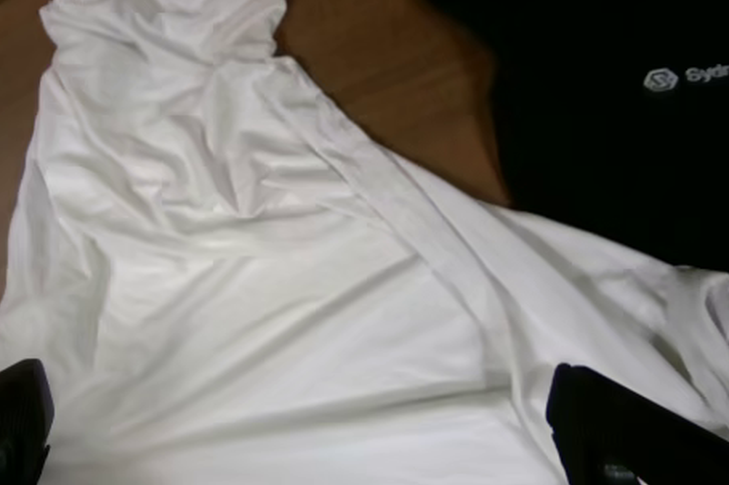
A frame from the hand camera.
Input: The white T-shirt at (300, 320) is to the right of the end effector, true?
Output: nope
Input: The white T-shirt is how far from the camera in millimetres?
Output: 420
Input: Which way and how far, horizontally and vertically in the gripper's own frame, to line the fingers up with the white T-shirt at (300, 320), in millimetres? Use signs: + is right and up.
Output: [-10, -194]
